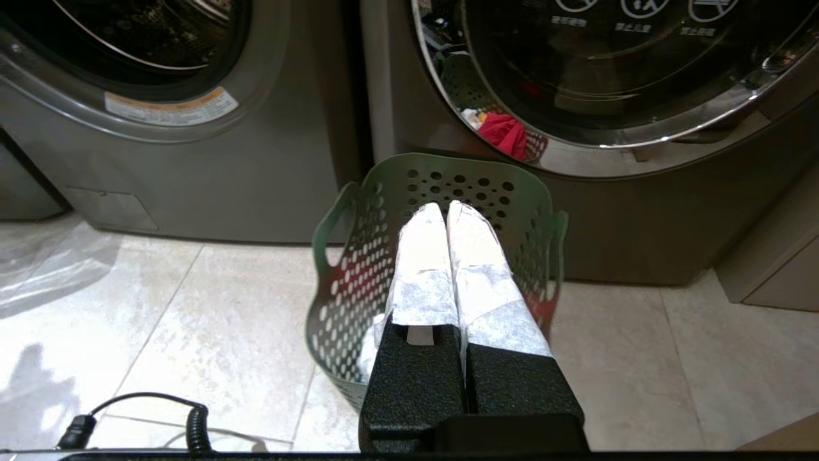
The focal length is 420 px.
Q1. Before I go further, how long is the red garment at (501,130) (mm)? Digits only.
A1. 73

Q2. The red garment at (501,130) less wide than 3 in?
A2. yes

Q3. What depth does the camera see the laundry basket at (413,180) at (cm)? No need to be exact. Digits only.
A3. 70

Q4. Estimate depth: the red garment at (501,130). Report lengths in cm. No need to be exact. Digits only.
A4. 60

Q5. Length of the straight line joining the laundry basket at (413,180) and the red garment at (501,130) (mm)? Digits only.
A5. 170

